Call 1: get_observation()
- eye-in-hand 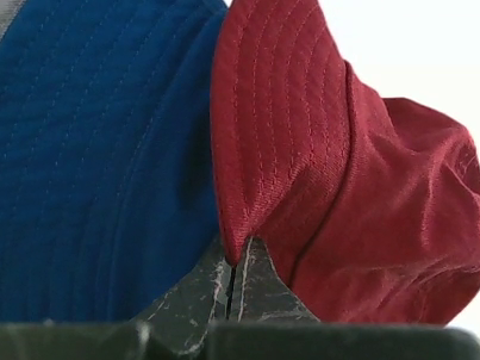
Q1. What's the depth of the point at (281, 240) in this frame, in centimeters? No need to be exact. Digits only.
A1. 15

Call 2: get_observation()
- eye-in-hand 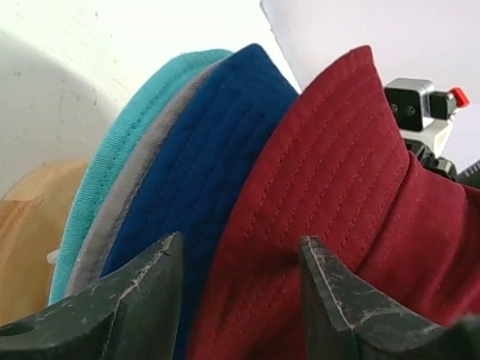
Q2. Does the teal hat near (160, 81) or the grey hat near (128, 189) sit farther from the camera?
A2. teal hat

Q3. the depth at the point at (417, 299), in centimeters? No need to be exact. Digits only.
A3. 16

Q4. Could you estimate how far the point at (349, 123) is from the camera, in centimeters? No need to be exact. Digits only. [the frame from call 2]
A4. 17

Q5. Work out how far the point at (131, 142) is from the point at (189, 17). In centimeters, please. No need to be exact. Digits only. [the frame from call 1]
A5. 5

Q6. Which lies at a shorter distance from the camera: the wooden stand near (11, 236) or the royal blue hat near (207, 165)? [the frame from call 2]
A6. royal blue hat

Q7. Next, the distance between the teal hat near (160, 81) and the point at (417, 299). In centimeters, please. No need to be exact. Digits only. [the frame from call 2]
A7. 12

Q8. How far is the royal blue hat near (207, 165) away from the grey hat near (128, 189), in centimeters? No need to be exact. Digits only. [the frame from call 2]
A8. 3

